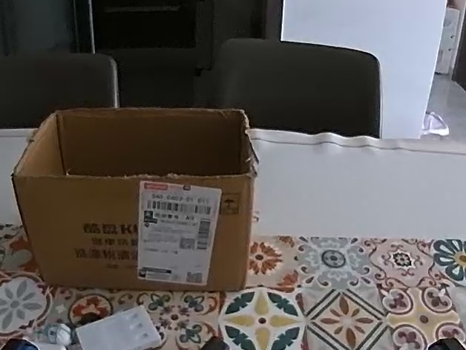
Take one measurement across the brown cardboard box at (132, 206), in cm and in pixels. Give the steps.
Physical span ≈ 21.0 cm
Edge pixels: (132, 289), (134, 108)
Span in pixels = √((134 − 132)² + (289 − 108)²) = 181 px
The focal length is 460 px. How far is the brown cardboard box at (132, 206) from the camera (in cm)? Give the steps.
Distance from the camera = focal length × physical span / span in pixels = 460 × 21.0 / 181 = 53.4 cm
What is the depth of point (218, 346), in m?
0.410
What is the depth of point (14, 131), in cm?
81.6
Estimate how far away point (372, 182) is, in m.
0.703
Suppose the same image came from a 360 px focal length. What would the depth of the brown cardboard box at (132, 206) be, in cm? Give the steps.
Distance from the camera = focal length × physical span / span in pixels = 360 × 21.0 / 181 = 41.8 cm
